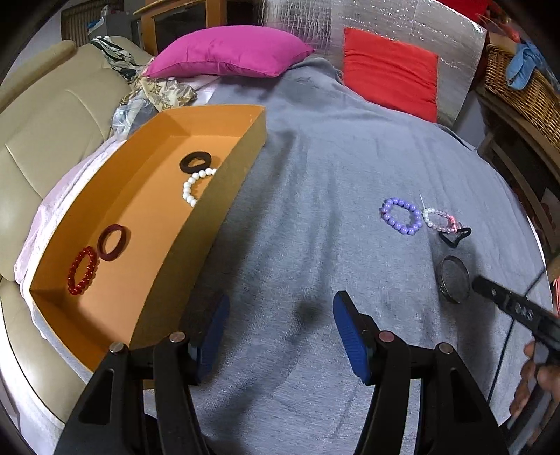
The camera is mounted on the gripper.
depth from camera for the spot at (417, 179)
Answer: Maybe 11.2 in.
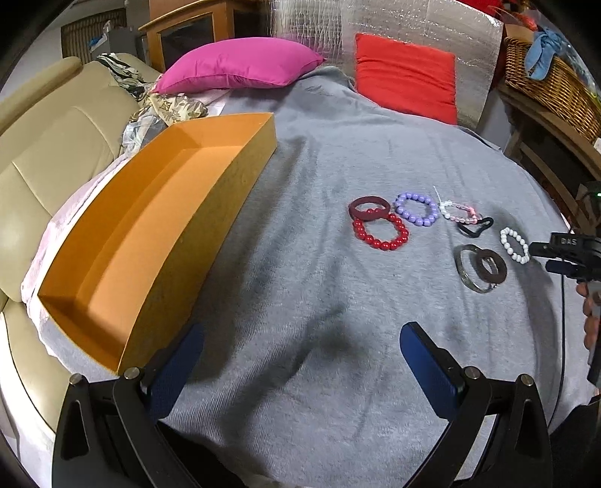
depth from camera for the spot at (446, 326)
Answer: Maybe 5.9 in.
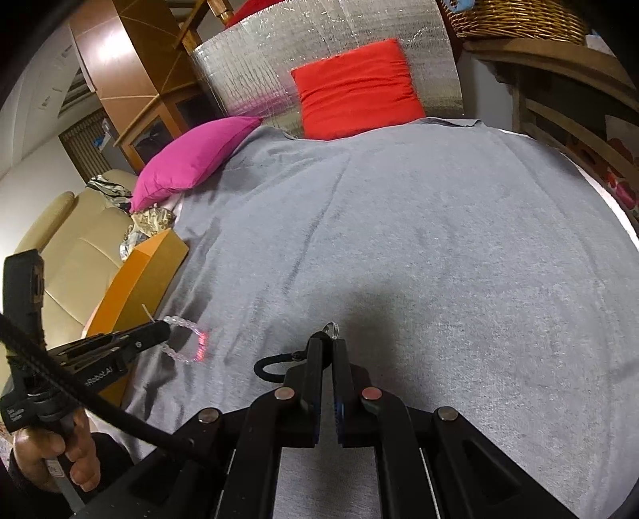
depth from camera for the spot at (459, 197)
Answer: Maybe 10.4 in.
